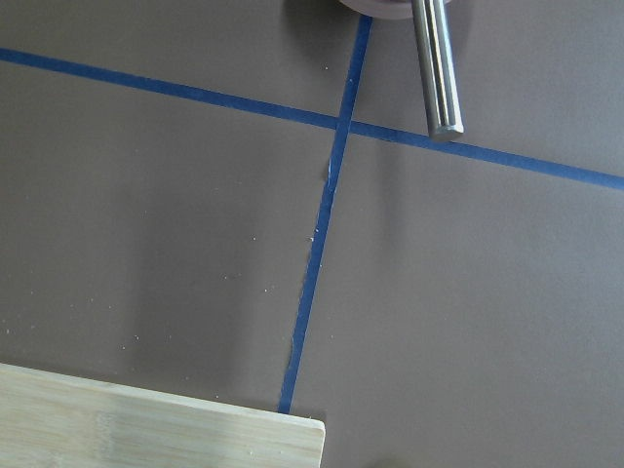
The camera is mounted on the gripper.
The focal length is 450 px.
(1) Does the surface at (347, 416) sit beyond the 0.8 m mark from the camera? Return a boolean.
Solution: false
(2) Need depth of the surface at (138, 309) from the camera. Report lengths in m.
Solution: Maybe 0.366 m.
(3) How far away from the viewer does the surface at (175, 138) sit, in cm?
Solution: About 36.3 cm.
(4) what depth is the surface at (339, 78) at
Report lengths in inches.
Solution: It's 14.3 in away.
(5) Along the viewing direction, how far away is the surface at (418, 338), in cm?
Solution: Roughly 36.7 cm.
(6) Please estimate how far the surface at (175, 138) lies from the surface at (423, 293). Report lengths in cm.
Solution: I'd say 23.7 cm.
